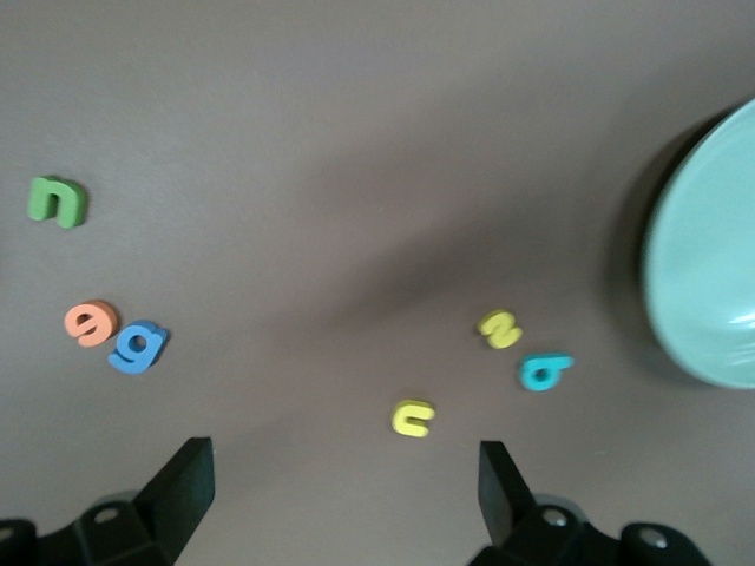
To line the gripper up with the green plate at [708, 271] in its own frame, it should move 23 cm to the right and 5 cm up.
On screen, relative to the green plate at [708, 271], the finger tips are lower.
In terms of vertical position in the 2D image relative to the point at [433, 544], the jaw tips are further up.
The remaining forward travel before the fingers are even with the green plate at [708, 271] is 14 cm.
